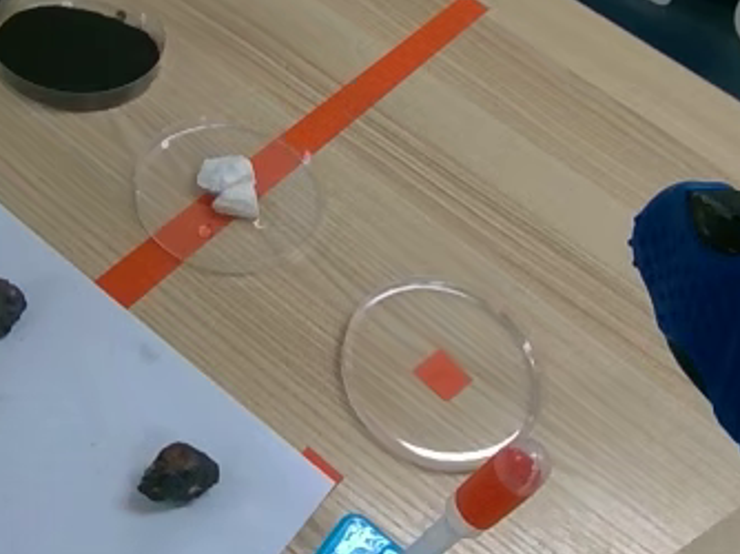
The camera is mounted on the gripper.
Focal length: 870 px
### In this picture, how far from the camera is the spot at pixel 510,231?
0.446 m

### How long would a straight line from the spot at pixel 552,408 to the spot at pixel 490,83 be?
0.208 m

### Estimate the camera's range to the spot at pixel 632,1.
1.094 m

